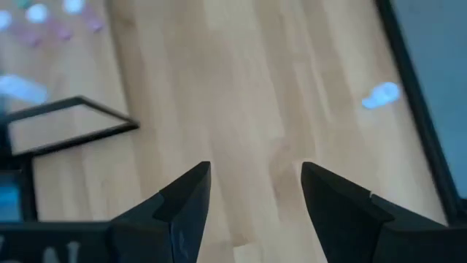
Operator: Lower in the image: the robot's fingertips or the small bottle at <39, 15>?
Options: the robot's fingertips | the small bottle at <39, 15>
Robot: the robot's fingertips
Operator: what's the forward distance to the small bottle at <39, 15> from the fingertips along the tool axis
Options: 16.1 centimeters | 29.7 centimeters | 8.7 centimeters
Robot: 29.7 centimeters
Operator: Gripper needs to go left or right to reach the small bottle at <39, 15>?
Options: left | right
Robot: left
